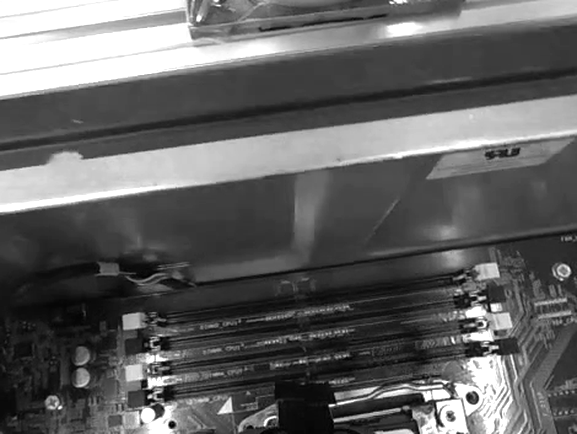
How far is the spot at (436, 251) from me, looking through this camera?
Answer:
approx. 219 millimetres
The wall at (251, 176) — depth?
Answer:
approx. 74 millimetres
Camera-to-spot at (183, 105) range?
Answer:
approx. 76 millimetres
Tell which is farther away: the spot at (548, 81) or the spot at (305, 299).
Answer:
the spot at (305, 299)
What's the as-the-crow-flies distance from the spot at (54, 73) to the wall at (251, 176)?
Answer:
approx. 245 millimetres
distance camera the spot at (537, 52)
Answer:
approx. 78 millimetres
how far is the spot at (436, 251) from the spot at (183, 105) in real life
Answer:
approx. 169 millimetres
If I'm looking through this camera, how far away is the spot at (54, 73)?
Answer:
approx. 270 millimetres
